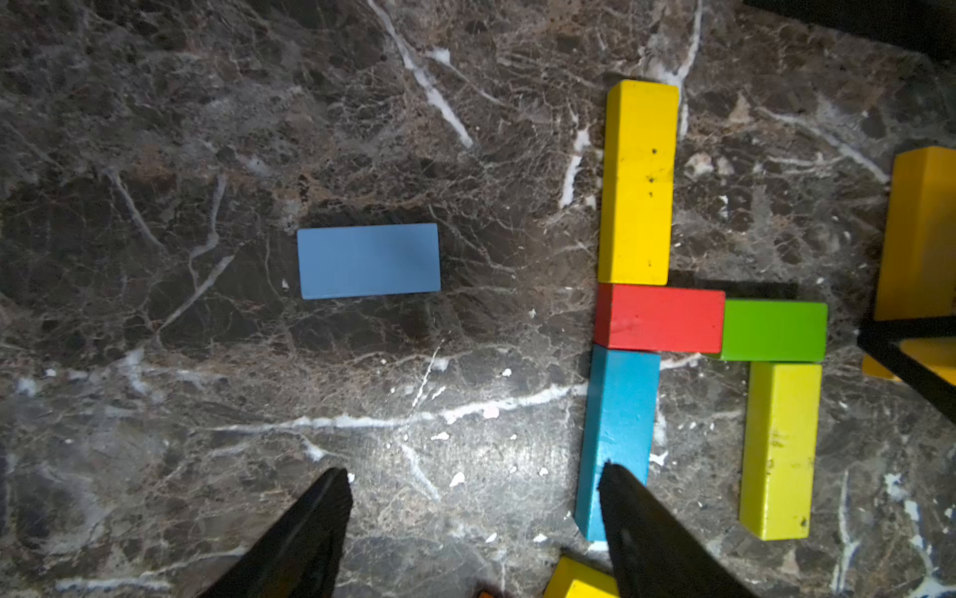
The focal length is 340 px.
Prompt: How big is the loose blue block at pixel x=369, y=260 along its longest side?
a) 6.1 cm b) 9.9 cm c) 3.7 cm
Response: a) 6.1 cm

